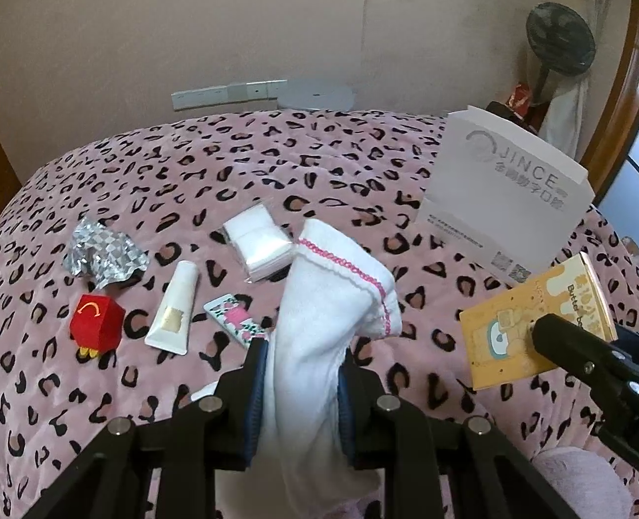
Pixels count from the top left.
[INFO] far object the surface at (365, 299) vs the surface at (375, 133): The surface at (375, 133).
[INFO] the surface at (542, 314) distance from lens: 11.4 cm.
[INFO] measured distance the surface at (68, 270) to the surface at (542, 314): 44.8 cm.
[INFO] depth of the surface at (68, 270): 28.3 cm.
